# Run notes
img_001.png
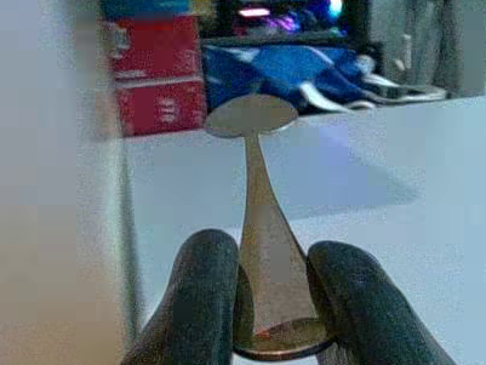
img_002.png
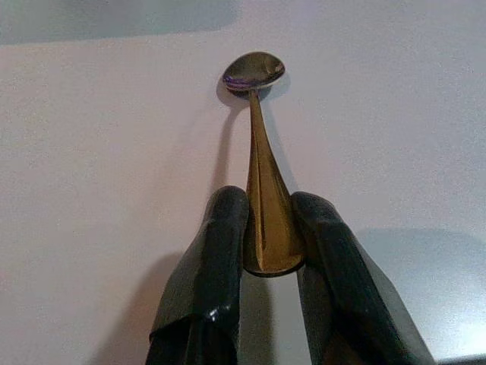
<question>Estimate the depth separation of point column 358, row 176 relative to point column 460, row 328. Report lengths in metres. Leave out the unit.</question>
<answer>0.04</answer>
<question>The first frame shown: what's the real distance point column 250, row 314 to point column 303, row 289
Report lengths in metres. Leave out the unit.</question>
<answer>0.01</answer>
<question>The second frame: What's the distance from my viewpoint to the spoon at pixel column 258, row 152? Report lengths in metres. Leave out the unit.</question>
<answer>0.12</answer>
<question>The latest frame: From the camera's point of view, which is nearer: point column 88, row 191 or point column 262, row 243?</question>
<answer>point column 262, row 243</answer>
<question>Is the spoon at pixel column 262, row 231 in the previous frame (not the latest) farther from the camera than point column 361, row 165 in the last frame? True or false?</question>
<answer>False.</answer>
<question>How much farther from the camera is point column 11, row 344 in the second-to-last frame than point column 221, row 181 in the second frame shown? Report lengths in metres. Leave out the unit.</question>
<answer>0.14</answer>
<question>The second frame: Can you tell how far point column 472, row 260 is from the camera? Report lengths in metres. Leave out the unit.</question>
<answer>0.11</answer>
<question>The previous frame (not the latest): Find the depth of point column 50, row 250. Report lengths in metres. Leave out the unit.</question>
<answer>0.26</answer>
